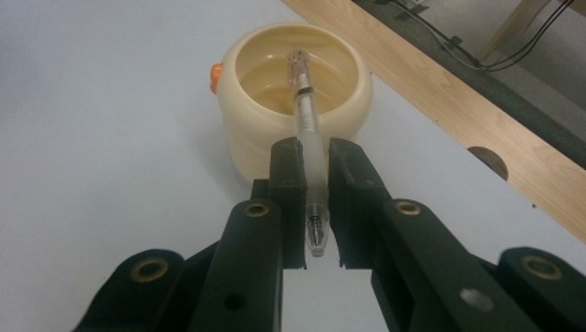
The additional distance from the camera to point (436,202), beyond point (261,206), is 7.3 inches.
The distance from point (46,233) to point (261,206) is 9.2 inches.
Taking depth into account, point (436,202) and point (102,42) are 14.7 inches apart.
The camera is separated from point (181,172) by 10.1 inches.
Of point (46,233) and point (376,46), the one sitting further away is point (376,46).
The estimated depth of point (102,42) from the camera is 12.6 inches.
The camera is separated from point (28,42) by 12.3 inches.
